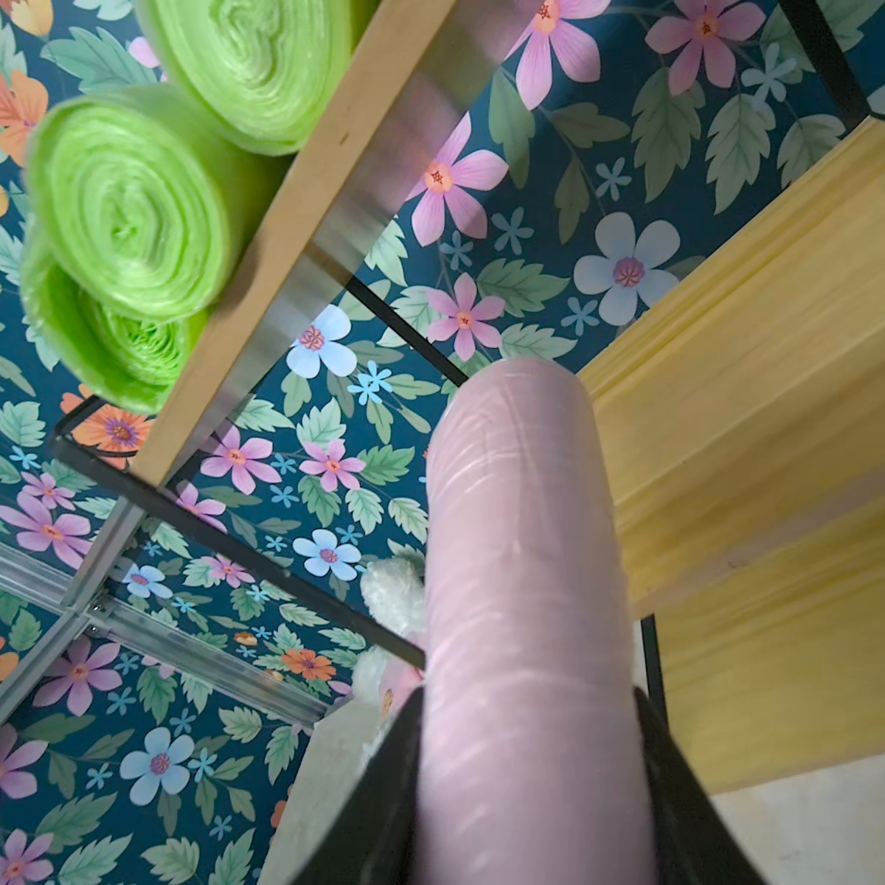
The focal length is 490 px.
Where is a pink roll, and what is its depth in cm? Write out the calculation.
Location: (521, 551)
Edges: (428, 621), (631, 621)
Span in the image = 631 - 428 = 203 px
Physical span: about 3.7 cm
Distance = focal length * physical span / span in the image = 490 * 3.7 / 203 = 8.9 cm
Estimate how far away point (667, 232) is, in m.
0.389
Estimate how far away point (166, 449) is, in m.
0.172
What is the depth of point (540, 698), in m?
0.072
